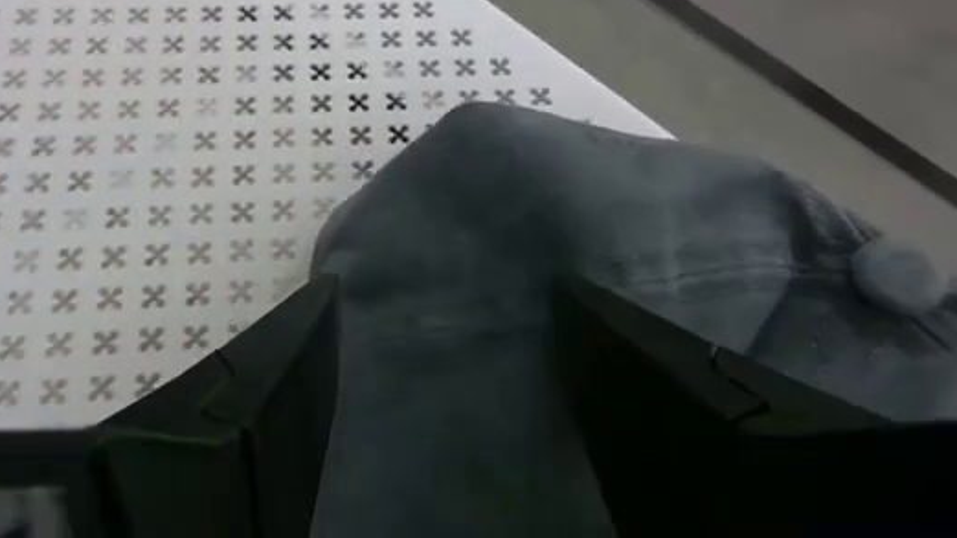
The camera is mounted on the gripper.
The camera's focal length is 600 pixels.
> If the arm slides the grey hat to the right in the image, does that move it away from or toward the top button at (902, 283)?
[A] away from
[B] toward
B
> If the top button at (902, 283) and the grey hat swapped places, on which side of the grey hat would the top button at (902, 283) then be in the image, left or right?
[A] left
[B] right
A
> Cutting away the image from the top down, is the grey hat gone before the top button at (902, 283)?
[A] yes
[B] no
A
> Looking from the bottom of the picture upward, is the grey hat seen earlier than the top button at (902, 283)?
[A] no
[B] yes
A
